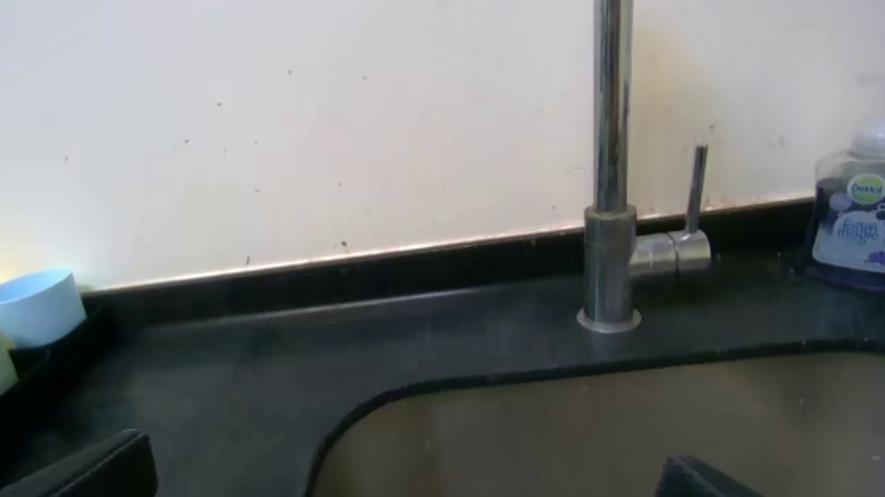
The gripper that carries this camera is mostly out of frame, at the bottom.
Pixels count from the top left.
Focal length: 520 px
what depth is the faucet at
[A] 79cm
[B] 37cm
B
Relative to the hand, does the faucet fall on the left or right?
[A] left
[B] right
B
